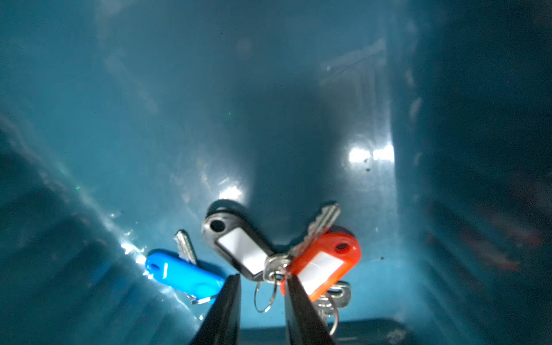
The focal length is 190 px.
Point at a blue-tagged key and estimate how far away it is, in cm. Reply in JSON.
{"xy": [175, 272], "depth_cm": 10.6}
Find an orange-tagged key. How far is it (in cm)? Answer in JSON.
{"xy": [332, 255], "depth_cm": 8.6}
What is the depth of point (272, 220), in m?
0.085
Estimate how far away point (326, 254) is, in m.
0.086
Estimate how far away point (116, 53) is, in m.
0.061
